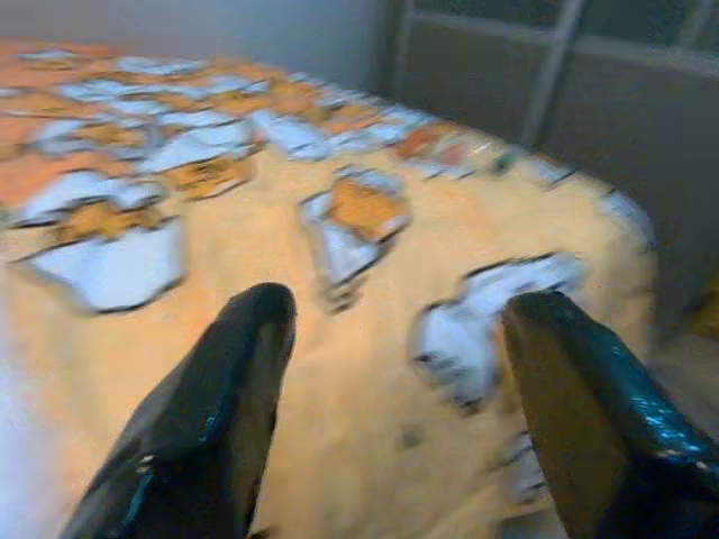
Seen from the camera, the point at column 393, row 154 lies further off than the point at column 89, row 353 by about 43.6 cm.
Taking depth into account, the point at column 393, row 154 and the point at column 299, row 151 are 15.4 cm apart.
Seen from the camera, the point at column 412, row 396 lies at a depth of 37.9 cm.
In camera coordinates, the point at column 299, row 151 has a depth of 68.8 cm.
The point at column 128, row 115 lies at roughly 75.5 cm from the camera.
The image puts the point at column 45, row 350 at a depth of 30.9 cm.
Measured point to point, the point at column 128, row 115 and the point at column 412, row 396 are 67.4 cm apart.
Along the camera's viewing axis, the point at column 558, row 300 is 9.3 cm out.
